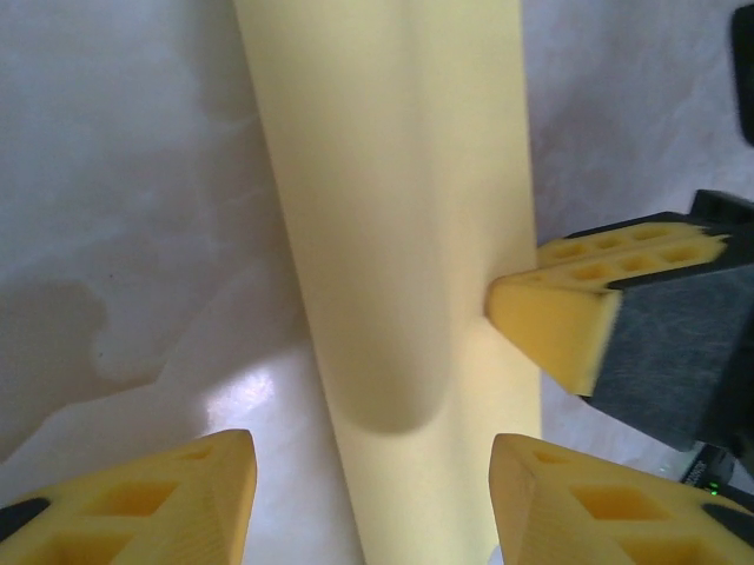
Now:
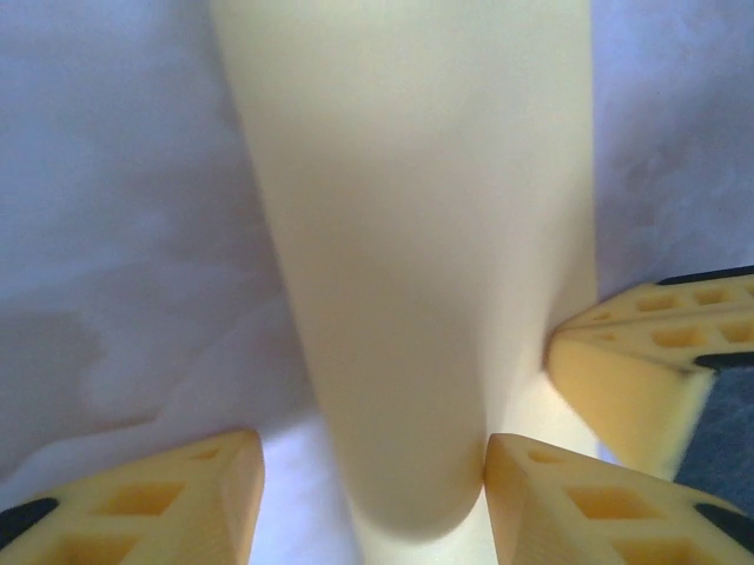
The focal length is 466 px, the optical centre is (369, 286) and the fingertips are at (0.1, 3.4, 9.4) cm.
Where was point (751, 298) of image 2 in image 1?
[636, 241]
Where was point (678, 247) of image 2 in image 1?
[563, 213]
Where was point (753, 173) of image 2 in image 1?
[611, 153]
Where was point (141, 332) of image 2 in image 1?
[139, 298]
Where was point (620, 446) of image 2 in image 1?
[551, 363]
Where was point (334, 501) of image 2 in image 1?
[323, 438]
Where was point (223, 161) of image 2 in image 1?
[202, 145]
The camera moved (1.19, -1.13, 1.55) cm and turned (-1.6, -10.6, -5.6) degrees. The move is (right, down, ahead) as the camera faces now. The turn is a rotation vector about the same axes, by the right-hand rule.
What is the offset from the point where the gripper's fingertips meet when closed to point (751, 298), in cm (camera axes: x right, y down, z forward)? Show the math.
Same point in image 1: (636, 241)
Lens distortion: small
Without the rotation = (636, 241) rotated by (1.6, 10.6, 5.6) degrees = (771, 255)
Disparity in y = 255 - 298 = -43 px
Pixels from centre = 255 - 286 = -31 px
Depth = (focal length * move down - pixels from centre * move ahead) / disparity = (466 * (-1.13) - (-31) * 1.55) / (-43) = (-526.58 - (-48.05)) / (-43) = -478.53 / (-43) = 11.1 cm
Right of the camera ~ 9.3 cm
Down from the camera ~ 0.3 cm
From the fingertips = (right, down, depth) - fingertips = (9.3, 0.3, 11.1) - (0.1, 3.4, 9.4) = (9.2, -3.1, 1.7) cm
Between the fingers? no
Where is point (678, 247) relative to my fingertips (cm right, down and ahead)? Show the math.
Same point in image 1: (563, 213)
Lens distortion: small
Without the rotation = (563, 213) rotated by (1.6, 10.6, 5.6) degrees = (683, 217)
Disparity in y = 217 - 247 = -30 px
Pixels from centre = 217 - 286 = -69 px
Depth = (focal length * move down - pixels from centre * move ahead) / disparity = (466 * (-1.13) - (-69) * 1.55) / (-30) = (-526.58 - (-106.95)) / (-30) = -419.63 / (-30) = 14.0 cm
Right of the camera = (x - centre x) * depth / focal length = (678 - 369) * 14.0 / 466 = 9.3 cm
Down from the camera = (y - centre y) * depth / focal length = (247 - 286) * 14.0 / 466 = -1.2 cm
From the fingertips = (right, down, depth) - fingertips = (9.3, -1.2, 14.0) - (0.1, 3.4, 9.4) = (9.2, -4.6, 4.6) cm
Between the fingers? no
